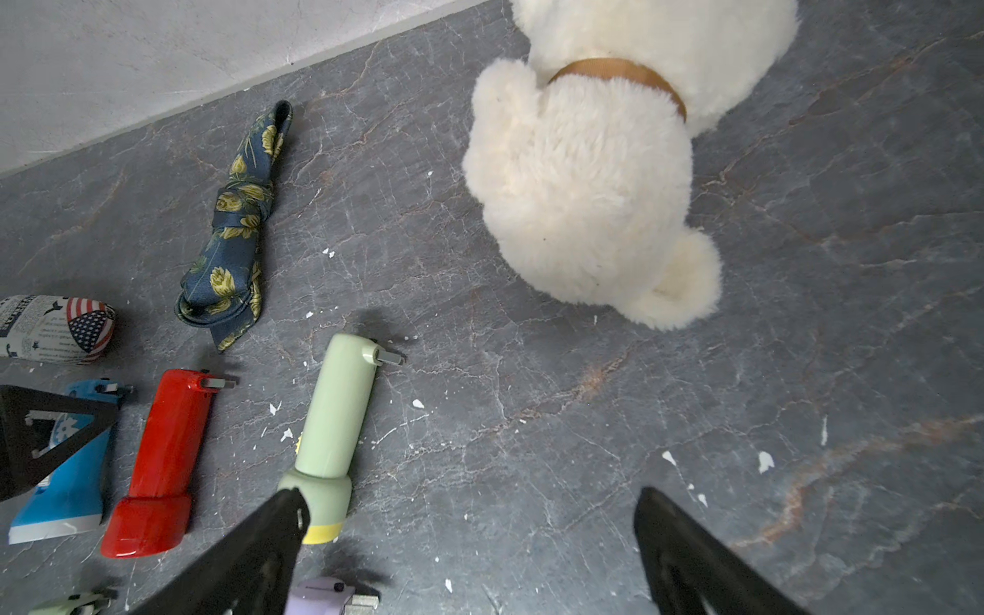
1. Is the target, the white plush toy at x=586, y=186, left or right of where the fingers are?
right
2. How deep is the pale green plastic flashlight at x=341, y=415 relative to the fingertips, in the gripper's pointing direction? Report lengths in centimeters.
approx. 10.9 centimeters
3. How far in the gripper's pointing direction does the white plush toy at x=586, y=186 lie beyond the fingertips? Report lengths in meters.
approx. 0.095 meters
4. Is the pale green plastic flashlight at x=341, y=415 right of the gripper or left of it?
left
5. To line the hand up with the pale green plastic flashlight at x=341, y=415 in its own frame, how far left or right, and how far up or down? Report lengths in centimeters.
left by 8.8 centimeters, then down by 7.2 centimeters
